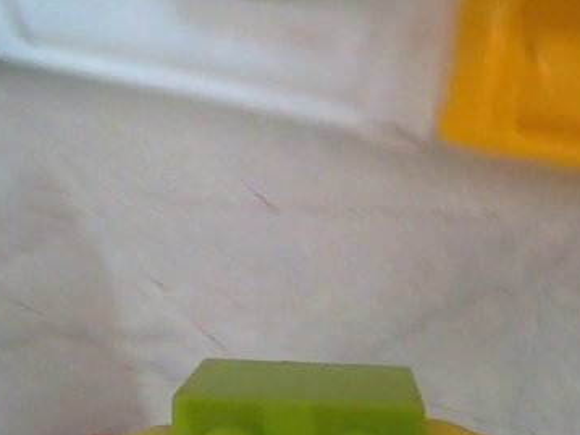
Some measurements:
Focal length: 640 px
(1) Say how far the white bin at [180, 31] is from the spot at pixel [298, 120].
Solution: 47 millimetres
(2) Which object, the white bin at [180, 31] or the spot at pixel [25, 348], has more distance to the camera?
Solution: the spot at pixel [25, 348]
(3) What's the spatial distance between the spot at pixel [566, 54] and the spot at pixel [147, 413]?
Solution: 143 millimetres
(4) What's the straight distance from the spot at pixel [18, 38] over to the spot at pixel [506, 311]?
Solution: 141 millimetres
